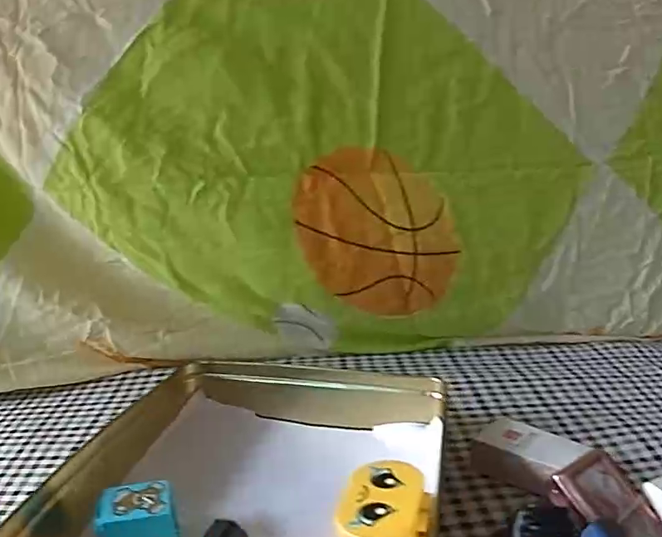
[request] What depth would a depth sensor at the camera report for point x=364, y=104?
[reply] It's roughly 17.1 inches from the lens.
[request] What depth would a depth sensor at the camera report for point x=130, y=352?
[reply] It's roughly 18.7 inches from the lens.
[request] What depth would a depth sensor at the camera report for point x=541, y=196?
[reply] It's roughly 18.7 inches from the lens.
